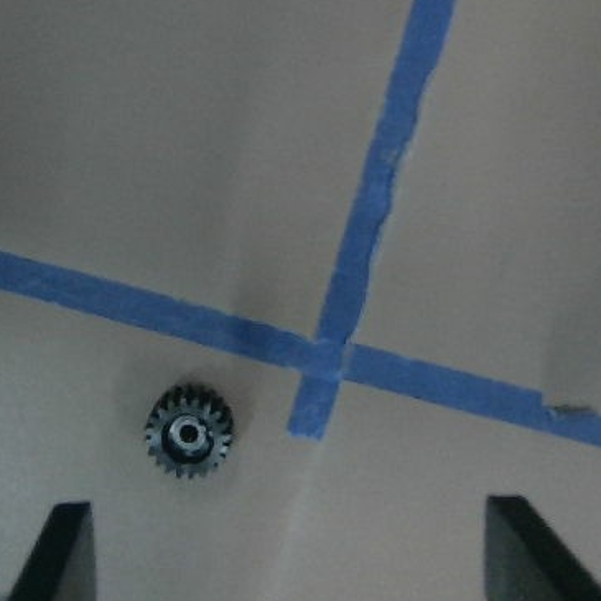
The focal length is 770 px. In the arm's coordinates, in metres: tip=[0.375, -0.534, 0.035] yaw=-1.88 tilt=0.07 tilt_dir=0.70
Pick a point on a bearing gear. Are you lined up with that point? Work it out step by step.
Bearing gear: at (190, 420)
Where the gripper would land: (283, 461)
Offset right in the image ≈ -0.024 m
Offset up in the image ≈ 0.013 m
Image right, in the arm's axes = (cos(yaw), sin(yaw)) = (cos(-1.88), sin(-1.88)) = (-0.304, -0.953)
Image up, in the arm's axes = (-sin(yaw), cos(yaw)) = (0.953, -0.304)
Move = offset right × image right + offset up × image up = -0.024 × (-0.304, -0.953) + 0.013 × (0.953, -0.304) = (0.020, 0.019) m
New position = tip + move = (0.375, -0.534) + (0.020, 0.019) = (0.395, -0.515) m
Length of the move = √(0.020² + 0.019²) = 0.028 m
Lined up (within 0.02 m)? 0.028 ≥ 0.02, so no
